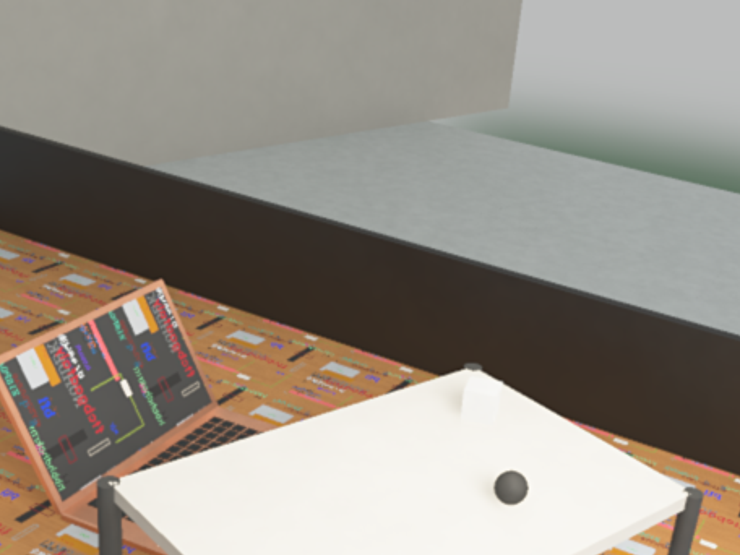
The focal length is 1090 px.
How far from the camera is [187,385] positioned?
1540mm

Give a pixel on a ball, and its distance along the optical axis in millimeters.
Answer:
(511, 487), 952 millimeters

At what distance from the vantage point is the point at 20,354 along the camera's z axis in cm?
132.8

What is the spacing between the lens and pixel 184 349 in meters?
1.55

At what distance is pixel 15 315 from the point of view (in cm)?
183.8

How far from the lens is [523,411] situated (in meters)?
1.14

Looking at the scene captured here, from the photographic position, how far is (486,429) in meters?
1.10

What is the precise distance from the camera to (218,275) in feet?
6.33
